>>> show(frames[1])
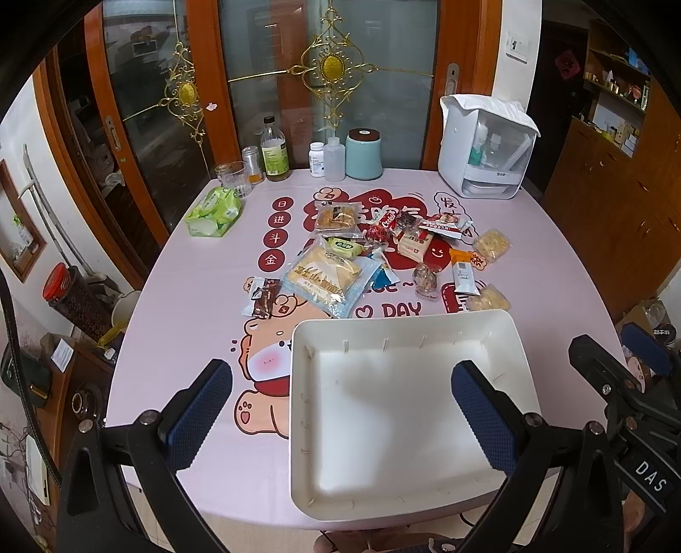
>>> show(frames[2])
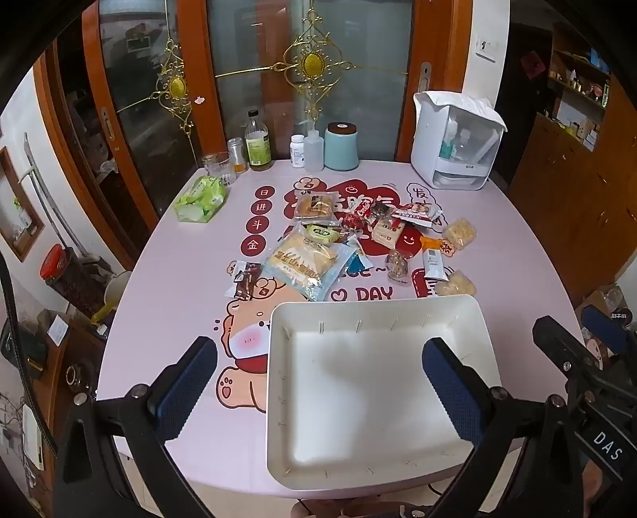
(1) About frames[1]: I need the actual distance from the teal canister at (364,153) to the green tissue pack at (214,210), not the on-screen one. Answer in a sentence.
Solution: The Euclidean distance from the teal canister at (364,153) to the green tissue pack at (214,210) measures 42.1 cm.
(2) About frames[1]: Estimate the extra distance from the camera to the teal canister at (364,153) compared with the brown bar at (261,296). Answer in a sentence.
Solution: From the viewpoint, the teal canister at (364,153) is farther than the brown bar at (261,296) by approximately 20.2 cm.
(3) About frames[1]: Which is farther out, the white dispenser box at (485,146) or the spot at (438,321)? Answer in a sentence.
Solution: Between the white dispenser box at (485,146) and the spot at (438,321), the more distant from the lens is the white dispenser box at (485,146).
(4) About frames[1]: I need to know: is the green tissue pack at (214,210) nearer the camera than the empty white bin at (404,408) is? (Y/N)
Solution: N.
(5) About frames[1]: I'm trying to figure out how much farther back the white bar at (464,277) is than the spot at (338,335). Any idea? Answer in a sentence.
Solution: Relative to the camera, the white bar at (464,277) is deeper than the spot at (338,335) by 9.1 cm.
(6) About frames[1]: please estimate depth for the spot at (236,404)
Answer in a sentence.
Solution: The range from the camera to the spot at (236,404) is 34.4 cm.
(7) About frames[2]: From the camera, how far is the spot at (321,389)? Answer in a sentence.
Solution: In camera coordinates, the spot at (321,389) has a depth of 33.7 cm.
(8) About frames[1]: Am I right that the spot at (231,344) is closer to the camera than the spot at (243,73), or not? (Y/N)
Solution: Y.
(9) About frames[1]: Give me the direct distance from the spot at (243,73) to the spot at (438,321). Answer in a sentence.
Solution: The Euclidean distance from the spot at (243,73) to the spot at (438,321) measures 79.9 cm.
